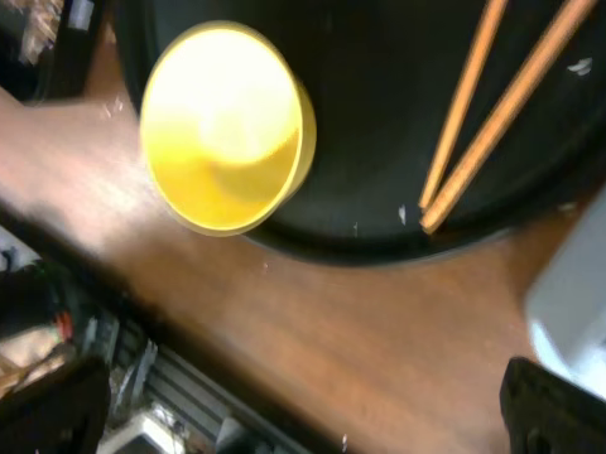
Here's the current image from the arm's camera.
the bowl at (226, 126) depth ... 0.295 metres
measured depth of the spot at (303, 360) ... 0.305 metres
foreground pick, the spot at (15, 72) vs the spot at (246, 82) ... The spot at (246, 82)
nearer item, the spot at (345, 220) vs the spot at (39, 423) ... The spot at (39, 423)
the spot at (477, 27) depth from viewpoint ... 0.218 metres
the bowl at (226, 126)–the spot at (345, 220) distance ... 0.110 metres
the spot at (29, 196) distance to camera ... 0.427 metres
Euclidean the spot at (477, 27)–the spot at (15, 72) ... 0.405 metres
